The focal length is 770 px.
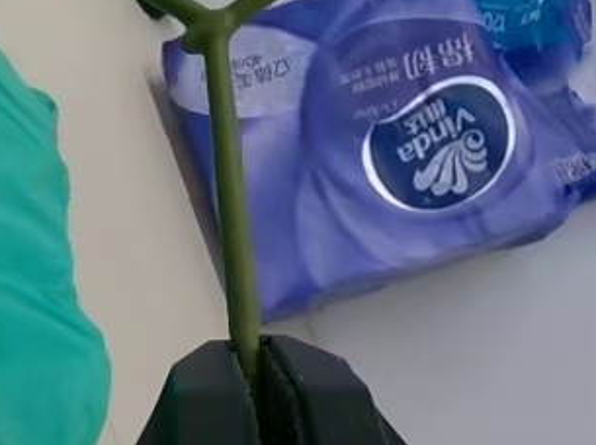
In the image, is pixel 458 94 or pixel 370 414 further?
pixel 458 94

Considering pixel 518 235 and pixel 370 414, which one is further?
pixel 518 235

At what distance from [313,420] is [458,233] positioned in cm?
55.3

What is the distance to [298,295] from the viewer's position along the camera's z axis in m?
0.61

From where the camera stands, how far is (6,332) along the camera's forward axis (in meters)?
0.30

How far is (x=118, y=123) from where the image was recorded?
54.8cm

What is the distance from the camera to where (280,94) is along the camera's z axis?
0.61 meters

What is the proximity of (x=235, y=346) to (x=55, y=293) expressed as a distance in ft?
0.90

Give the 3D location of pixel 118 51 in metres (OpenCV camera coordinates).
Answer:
(-0.141, -0.134, 0.602)

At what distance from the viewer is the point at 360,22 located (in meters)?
0.62

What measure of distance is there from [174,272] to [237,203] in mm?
437

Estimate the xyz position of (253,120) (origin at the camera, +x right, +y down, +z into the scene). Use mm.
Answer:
(-36, -79, 610)

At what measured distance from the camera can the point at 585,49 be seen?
64.0 cm

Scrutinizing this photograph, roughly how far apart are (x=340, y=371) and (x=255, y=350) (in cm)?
1.4

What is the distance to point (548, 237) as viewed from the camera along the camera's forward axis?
2.249ft

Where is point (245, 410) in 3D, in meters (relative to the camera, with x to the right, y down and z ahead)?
(-0.005, 0.018, 0.075)

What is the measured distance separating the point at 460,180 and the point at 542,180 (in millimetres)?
66

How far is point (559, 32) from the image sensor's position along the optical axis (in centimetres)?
63.7

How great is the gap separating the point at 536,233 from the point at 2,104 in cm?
42.5

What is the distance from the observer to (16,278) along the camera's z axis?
1.098 feet
